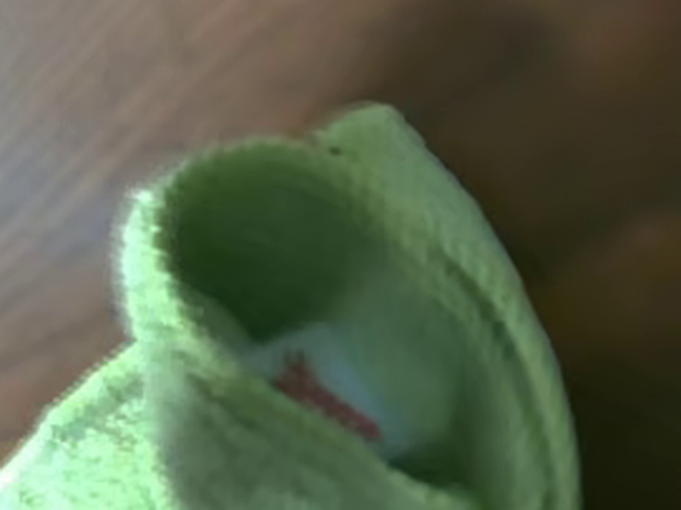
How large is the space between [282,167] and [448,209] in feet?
0.070

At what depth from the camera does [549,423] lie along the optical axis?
8.8 cm

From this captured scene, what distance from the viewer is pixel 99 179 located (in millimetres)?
171

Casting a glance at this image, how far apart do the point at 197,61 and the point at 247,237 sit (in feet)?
0.212

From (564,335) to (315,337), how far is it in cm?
3.1

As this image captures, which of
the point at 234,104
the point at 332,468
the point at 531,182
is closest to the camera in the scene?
the point at 332,468

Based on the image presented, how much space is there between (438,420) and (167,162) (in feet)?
0.276

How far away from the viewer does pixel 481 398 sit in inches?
3.55

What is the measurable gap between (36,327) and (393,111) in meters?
0.112

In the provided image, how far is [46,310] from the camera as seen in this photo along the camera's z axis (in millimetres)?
186

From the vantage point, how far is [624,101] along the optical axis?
0.096 meters

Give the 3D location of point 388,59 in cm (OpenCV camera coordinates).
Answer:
(0.7, -2.8, 12.0)

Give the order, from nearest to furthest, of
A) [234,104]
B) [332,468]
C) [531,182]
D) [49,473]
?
1. [332,468]
2. [531,182]
3. [234,104]
4. [49,473]

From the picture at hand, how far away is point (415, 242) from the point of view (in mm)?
92

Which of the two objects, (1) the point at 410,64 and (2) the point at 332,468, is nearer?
(2) the point at 332,468

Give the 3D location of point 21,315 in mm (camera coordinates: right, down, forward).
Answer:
(-77, 15, 194)

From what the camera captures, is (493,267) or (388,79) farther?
(388,79)

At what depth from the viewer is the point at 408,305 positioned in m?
0.094

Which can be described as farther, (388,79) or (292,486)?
(388,79)

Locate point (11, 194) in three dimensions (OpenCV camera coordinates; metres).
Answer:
(-0.079, -0.014, 0.197)

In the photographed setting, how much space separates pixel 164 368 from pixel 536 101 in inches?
2.21

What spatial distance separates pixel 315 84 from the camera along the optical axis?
5.11 inches

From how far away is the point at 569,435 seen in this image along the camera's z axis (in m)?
0.089
